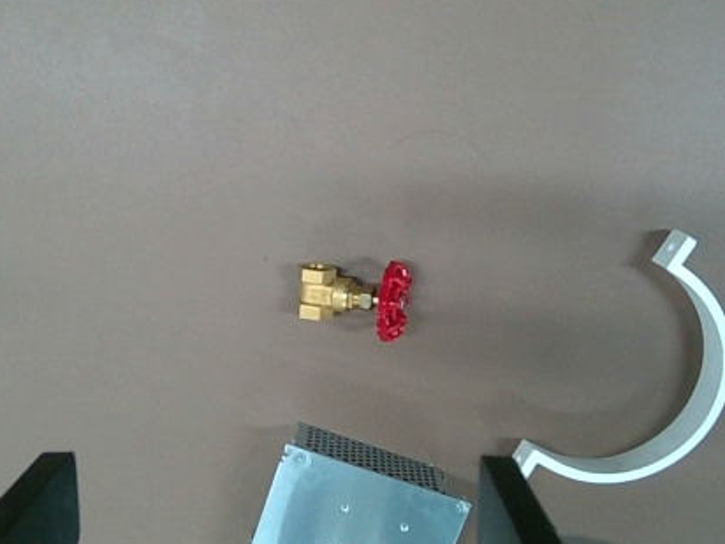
the spot at (6, 155) depth from viewpoint ... 448mm.
depth to the spot at (55, 152) ... 448mm.
the spot at (303, 506) camera range ... 463mm.
the spot at (285, 9) distance from lens ... 433mm.
viewer distance to the spot at (708, 9) ... 438mm.
